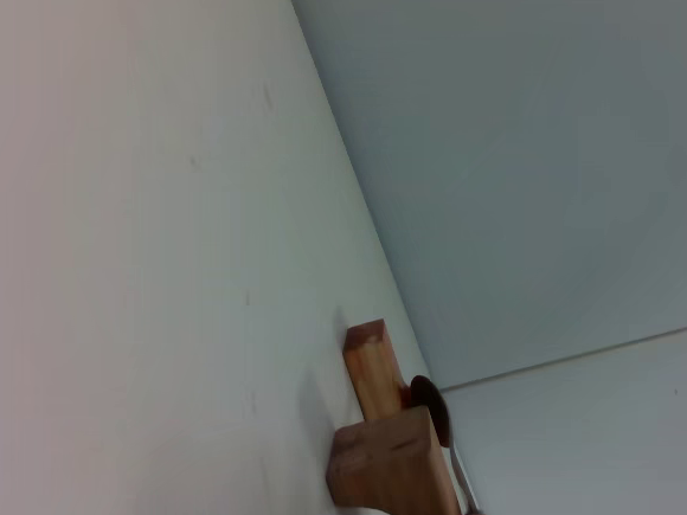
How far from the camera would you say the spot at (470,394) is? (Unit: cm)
The distance from the camera to the spot at (470,394) is 66.7 cm.
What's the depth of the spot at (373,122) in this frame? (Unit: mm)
The distance from the camera to the spot at (373,122) is 517 mm.
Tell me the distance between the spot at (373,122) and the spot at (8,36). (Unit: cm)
The spot at (373,122) and the spot at (8,36) are 42.5 cm apart.
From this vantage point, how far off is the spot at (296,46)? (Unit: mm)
The spot at (296,46) lies at roughly 423 mm from the camera.
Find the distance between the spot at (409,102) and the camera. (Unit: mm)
Seen from the camera, the spot at (409,102) lies at a depth of 509 mm.
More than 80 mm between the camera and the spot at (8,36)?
Yes
